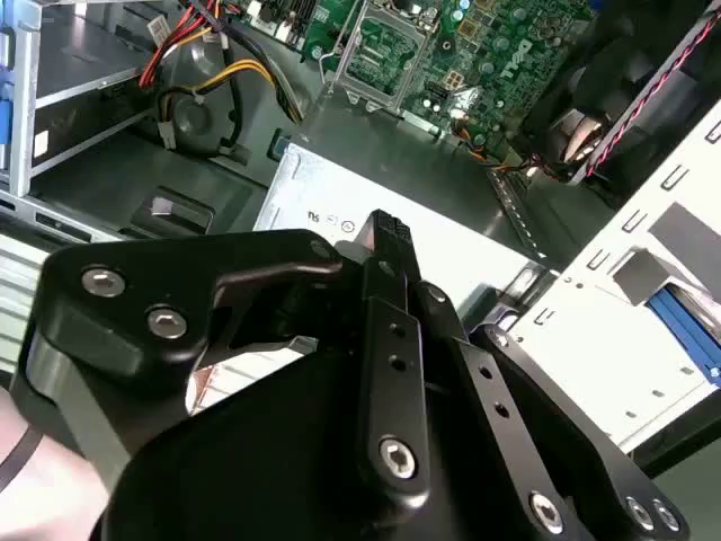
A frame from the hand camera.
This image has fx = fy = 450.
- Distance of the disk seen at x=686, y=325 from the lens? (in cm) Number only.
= 32.9
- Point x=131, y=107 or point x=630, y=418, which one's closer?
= point x=131, y=107
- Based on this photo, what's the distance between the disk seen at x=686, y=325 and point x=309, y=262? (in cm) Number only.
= 34.2
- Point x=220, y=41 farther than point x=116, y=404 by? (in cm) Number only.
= 24.1
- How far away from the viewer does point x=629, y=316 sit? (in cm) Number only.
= 42.9
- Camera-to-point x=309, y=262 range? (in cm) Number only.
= 10.7
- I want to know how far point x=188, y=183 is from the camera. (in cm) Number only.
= 32.1
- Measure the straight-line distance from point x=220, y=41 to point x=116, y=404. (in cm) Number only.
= 30.6
